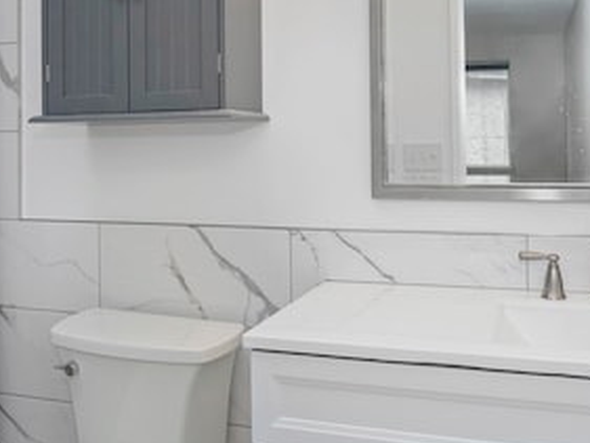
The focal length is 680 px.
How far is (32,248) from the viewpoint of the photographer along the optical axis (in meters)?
1.97

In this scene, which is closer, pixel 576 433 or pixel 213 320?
pixel 576 433

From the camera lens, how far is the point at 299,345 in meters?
1.20

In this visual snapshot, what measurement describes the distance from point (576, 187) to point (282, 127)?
2.30 ft

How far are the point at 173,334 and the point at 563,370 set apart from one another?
0.91m

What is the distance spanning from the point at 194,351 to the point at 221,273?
28 centimetres

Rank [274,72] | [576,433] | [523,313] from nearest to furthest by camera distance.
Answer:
1. [576,433]
2. [523,313]
3. [274,72]

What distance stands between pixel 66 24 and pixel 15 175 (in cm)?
52

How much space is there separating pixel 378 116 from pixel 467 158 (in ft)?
0.74

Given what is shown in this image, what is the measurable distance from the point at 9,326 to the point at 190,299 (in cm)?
58

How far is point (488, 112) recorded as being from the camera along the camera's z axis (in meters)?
1.51

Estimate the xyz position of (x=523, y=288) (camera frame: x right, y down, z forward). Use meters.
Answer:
(0.51, 0.15, 1.51)

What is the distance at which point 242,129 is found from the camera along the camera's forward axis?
1.72 m

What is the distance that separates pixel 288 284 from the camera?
1.71m

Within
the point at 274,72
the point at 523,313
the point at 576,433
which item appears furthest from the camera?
the point at 274,72

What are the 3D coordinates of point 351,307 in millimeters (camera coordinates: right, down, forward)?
(119, 173, 1417)

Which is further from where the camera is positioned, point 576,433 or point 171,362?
point 171,362

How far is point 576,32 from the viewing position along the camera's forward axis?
143 cm

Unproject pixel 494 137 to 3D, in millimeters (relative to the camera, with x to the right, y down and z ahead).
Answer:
(451, -191, 1507)

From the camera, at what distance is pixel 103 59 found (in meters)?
1.63

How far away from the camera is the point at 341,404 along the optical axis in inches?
47.0

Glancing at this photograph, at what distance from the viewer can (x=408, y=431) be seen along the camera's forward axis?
115 centimetres
